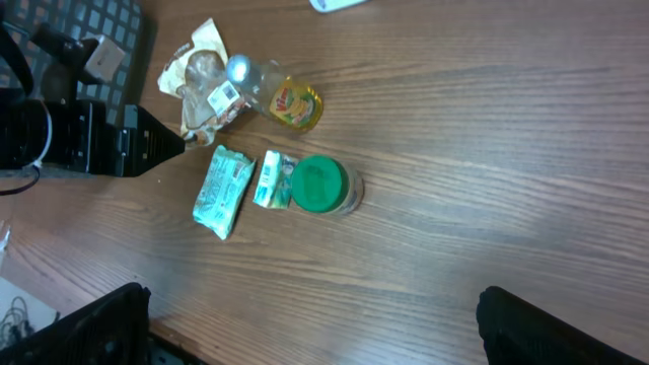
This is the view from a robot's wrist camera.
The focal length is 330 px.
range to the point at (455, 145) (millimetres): 393
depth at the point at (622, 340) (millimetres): 310
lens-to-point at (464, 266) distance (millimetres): 374
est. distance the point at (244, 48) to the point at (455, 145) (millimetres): 376
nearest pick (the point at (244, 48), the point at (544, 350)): point at (544, 350)
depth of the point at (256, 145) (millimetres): 517
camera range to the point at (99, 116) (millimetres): 290
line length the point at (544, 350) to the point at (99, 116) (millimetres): 343
